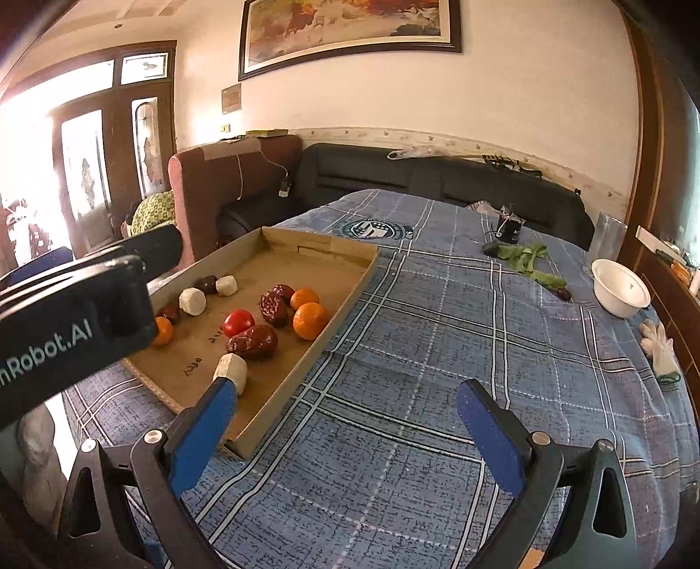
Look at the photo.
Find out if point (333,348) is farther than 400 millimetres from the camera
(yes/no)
no

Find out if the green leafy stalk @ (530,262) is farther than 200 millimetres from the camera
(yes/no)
yes

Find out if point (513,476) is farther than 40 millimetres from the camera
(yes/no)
yes

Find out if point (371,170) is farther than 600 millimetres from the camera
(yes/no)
yes

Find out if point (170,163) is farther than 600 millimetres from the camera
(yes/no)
yes

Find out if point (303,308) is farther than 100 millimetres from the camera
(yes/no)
yes

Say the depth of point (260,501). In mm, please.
135 millimetres

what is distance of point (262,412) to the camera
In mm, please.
159 millimetres

